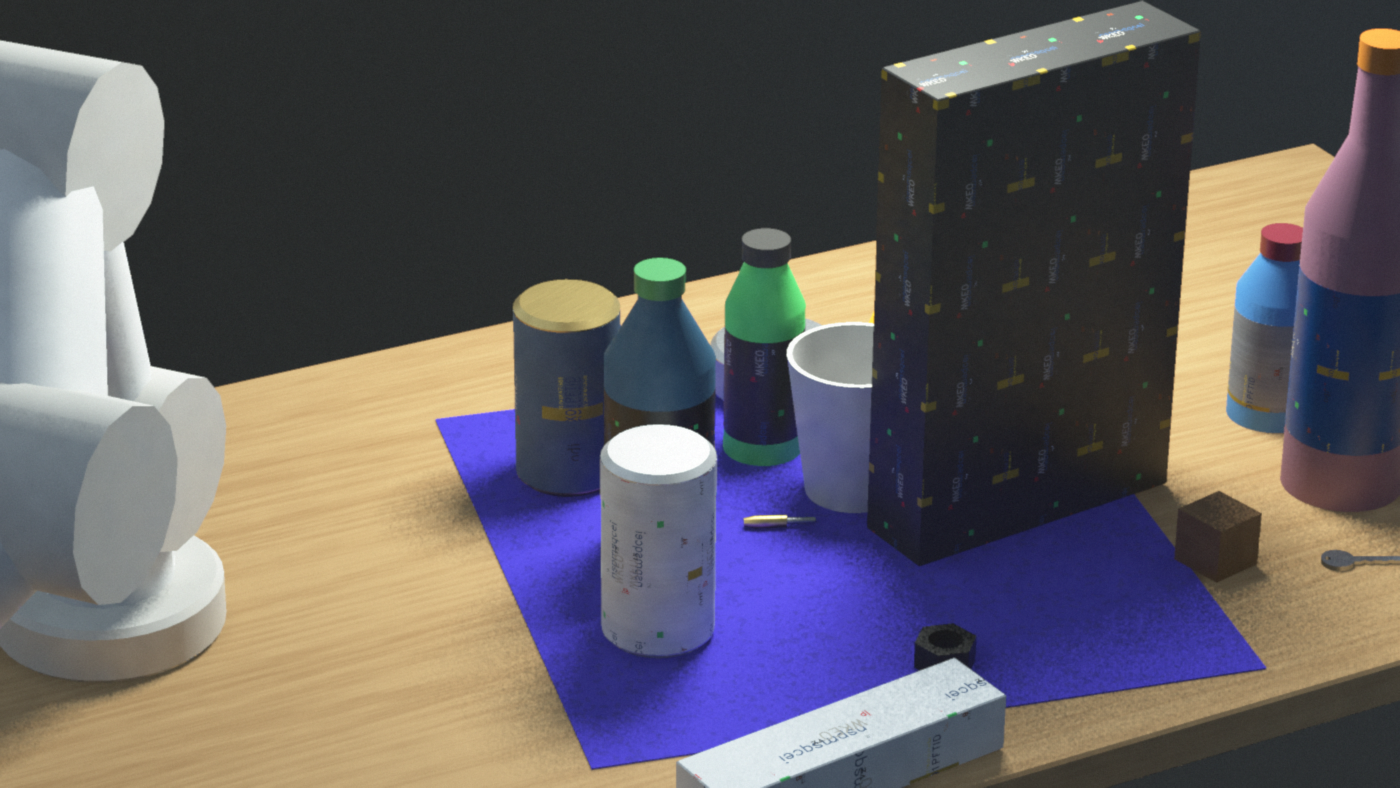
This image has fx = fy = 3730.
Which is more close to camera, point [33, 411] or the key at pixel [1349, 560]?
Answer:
Point [33, 411]
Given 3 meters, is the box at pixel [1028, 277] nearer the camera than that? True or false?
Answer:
True
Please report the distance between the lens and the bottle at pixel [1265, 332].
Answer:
2.37 meters
